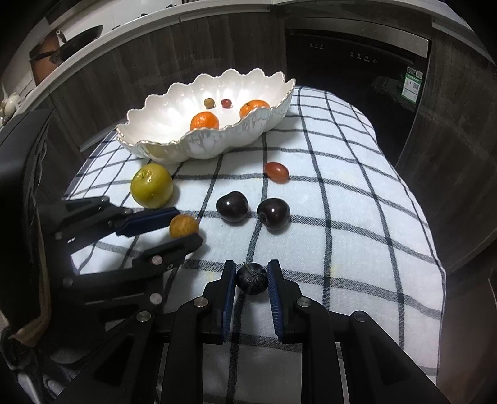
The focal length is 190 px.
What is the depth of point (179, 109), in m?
0.326
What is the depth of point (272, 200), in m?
0.158
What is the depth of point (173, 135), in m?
0.287
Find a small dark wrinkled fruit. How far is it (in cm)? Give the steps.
Location: (251, 278)
Opposite edges: (252, 262), (252, 295)
Span in pixels = 295 - 262 = 33 px
Real span ~ 2.0 cm
Depth = focal length * real span / span in pixels = 190 * 2.0 / 33 = 11.5 cm
